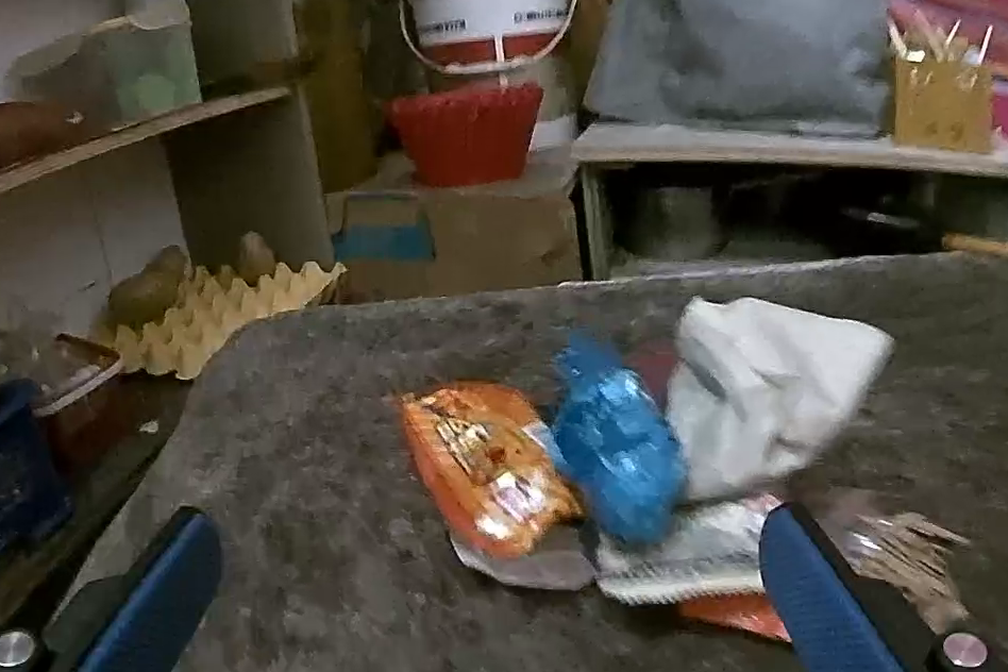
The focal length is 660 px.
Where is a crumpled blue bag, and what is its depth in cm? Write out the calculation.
Position in the image: (620, 455)
Edges: (561, 470), (660, 409)
Size in the image = √((660 - 561)² + (470 - 409)²) = 116 px
True size ≈ 4.2 cm
Depth = focal length · true size / size in the image = 660 · 4.2 / 116 = 23.9 cm
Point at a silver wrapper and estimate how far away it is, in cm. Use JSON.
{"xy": [689, 567], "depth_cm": 22.6}
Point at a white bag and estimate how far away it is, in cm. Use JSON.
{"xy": [763, 386], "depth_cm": 23.7}
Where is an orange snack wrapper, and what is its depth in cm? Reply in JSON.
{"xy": [487, 471], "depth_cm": 27.8}
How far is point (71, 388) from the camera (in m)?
0.537
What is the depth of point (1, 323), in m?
0.637
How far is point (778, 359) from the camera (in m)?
0.240
